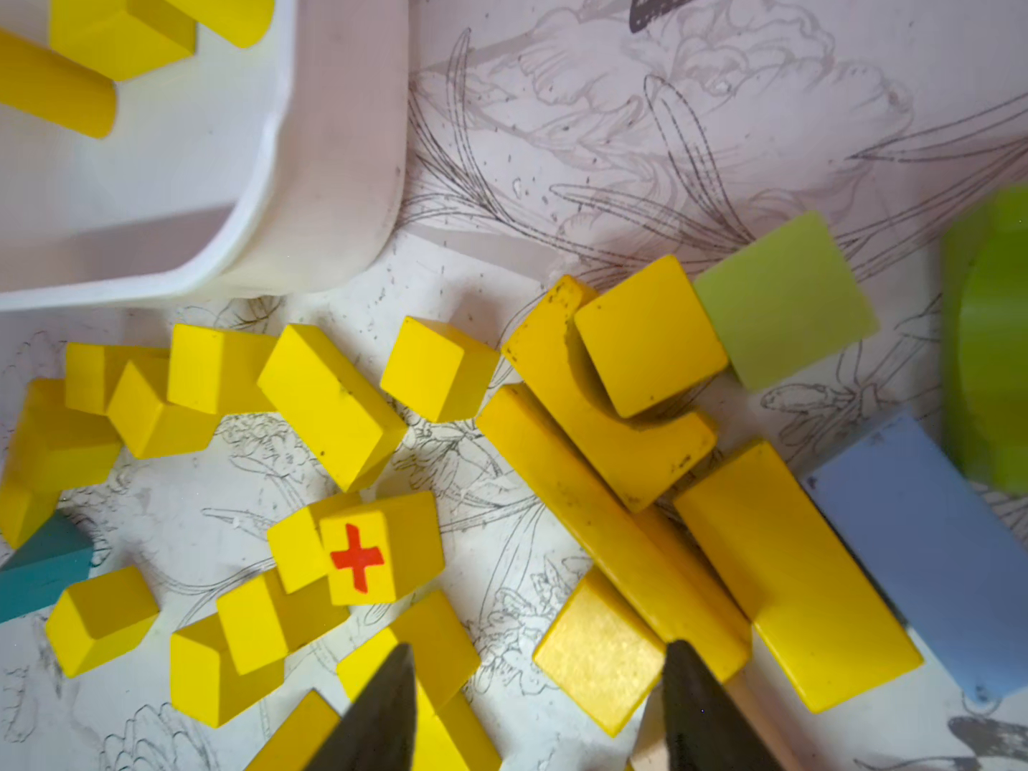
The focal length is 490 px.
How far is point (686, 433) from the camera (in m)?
0.121
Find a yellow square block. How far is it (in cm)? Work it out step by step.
Position in the image: (597, 650)
Edge pixels: (565, 692), (639, 616)
Apparent size = √((639 − 565)² + (692 − 616)²) = 106 px
Actual size ≈ 3.0 cm
Distance = focal length × actual size ÷ apparent size = 490 × 3.0 ÷ 106 = 13.9 cm
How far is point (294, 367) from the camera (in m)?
0.189
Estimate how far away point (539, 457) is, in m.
0.136
